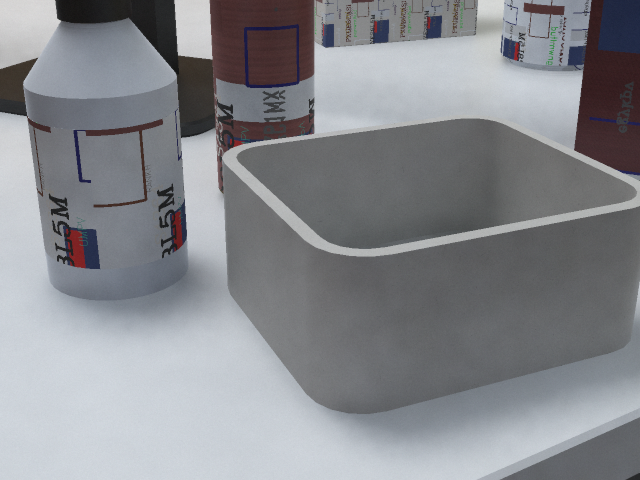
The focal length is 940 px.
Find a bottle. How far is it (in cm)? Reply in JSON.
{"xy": [107, 156], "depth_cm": 37.5}
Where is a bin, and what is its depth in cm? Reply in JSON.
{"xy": [433, 288], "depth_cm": 31.3}
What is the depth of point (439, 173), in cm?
44.6
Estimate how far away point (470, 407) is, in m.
0.328
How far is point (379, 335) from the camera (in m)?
0.312
